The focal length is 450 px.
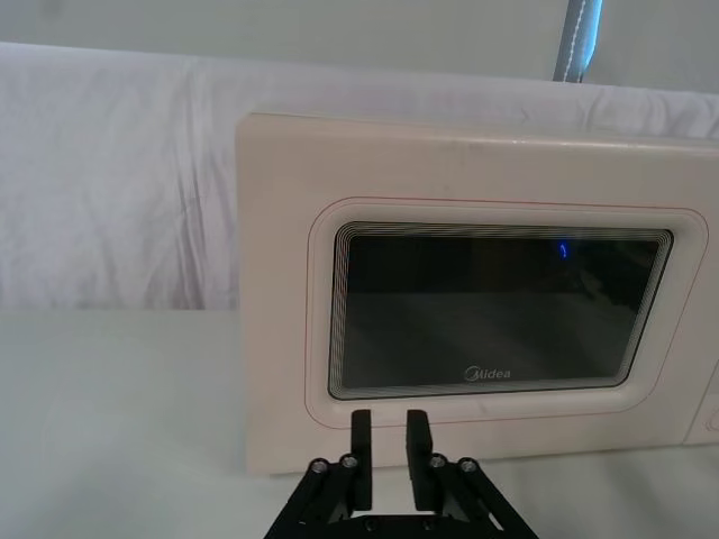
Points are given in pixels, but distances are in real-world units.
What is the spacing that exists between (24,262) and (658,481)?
0.75m

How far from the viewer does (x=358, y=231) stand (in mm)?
253

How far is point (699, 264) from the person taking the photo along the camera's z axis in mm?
299

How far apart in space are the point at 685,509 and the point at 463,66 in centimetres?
74.8

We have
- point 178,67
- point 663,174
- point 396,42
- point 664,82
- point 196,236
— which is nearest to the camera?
point 663,174

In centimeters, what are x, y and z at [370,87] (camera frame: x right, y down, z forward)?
(1.0, -23.3, 56.2)

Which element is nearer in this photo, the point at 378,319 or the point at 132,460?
the point at 378,319

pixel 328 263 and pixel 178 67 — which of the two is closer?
pixel 328 263

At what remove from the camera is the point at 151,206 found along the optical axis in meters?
0.58

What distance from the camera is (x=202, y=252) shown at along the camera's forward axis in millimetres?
611

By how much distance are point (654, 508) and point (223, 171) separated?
55.7cm

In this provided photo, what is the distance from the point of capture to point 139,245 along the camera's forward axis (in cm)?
59.9

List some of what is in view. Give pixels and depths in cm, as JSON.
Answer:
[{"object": "door", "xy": [280, 281], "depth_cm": 25.3}]

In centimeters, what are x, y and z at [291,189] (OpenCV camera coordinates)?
(-3.7, -4.3, 23.4)

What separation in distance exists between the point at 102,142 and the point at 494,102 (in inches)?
19.80

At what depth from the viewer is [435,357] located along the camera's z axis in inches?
11.91

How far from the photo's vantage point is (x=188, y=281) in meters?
0.62

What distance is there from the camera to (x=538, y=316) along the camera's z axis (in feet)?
0.99
